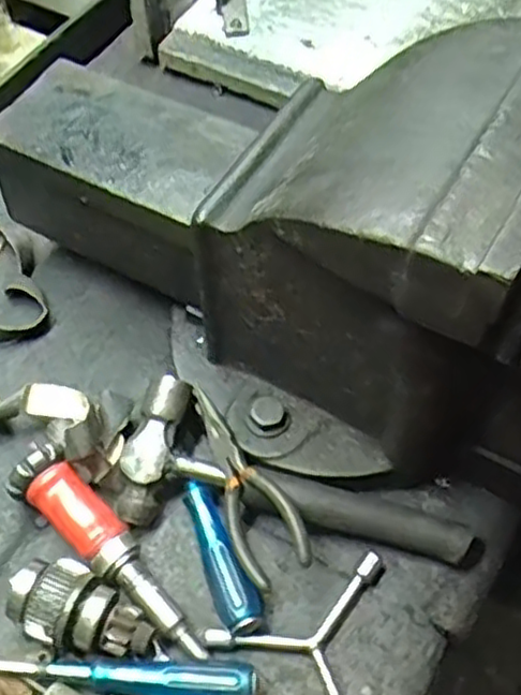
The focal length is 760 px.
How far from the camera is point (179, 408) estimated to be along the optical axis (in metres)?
0.546

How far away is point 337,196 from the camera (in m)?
0.379

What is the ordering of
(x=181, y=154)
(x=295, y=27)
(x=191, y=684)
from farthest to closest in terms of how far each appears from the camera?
(x=295, y=27)
(x=181, y=154)
(x=191, y=684)

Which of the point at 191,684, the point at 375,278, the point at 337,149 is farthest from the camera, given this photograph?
the point at 191,684

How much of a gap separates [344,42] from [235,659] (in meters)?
0.627

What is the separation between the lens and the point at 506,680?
1307 mm

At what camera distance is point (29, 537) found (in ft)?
1.772

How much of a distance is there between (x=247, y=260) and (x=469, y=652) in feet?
3.649

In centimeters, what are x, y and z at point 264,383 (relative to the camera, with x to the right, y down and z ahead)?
(0.2, 2.7, 56.6)

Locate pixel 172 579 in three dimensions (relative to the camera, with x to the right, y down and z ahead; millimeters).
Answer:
(-62, 163, 522)

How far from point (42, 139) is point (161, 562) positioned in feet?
1.043

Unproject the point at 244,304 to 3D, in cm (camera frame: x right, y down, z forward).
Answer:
(-1.1, -2.8, 50.0)

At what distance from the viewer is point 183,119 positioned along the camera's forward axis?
1.824 feet

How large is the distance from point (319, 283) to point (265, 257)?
40 mm

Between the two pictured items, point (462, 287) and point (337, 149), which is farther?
point (337, 149)

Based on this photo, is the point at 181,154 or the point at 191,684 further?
the point at 181,154

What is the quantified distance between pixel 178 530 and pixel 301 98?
312 millimetres

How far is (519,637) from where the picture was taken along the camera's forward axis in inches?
53.07

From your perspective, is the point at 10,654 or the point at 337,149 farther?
the point at 10,654

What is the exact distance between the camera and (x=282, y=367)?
0.541 meters

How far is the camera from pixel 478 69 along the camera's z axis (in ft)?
1.370

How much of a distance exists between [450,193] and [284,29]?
1.791ft

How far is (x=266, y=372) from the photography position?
0.559 m
